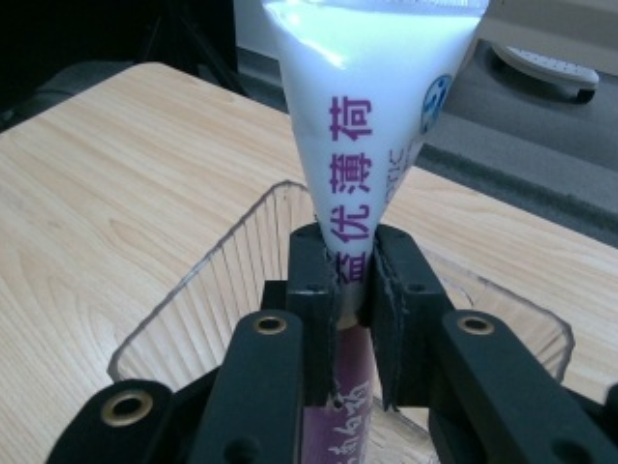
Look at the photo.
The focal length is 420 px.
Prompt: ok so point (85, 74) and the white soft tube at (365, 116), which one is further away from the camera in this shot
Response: point (85, 74)

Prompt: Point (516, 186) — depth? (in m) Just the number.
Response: 1.231

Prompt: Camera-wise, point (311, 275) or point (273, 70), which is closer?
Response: point (311, 275)

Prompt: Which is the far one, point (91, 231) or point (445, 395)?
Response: point (91, 231)

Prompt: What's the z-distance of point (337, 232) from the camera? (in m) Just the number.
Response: 0.090

